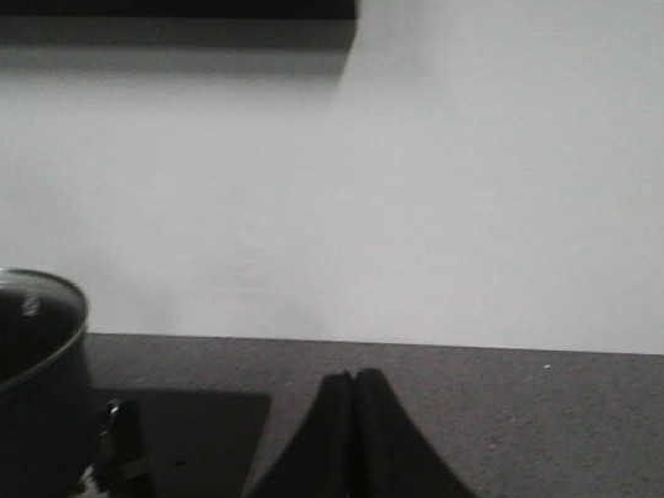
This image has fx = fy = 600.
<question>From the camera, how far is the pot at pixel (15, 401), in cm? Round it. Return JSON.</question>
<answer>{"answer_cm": 29}</answer>
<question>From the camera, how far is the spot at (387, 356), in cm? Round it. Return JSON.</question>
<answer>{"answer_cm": 58}</answer>
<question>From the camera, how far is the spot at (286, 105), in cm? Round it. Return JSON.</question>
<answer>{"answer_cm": 53}</answer>
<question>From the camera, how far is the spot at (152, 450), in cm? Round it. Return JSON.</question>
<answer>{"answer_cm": 46}</answer>
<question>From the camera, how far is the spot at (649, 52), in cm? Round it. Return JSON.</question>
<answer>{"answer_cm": 50}</answer>
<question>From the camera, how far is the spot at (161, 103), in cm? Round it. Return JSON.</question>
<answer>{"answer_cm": 53}</answer>
